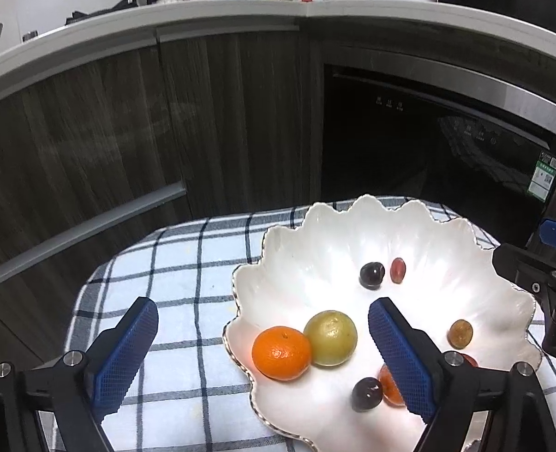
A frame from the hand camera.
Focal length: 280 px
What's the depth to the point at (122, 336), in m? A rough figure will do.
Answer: 0.08 meters
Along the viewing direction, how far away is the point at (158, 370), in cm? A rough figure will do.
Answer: 22 centimeters
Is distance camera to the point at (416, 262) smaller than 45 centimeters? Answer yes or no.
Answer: yes
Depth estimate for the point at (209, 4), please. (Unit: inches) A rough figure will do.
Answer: 16 inches
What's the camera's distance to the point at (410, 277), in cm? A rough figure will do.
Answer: 30 centimeters
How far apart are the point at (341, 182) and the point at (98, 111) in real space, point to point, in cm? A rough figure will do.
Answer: 64 centimeters
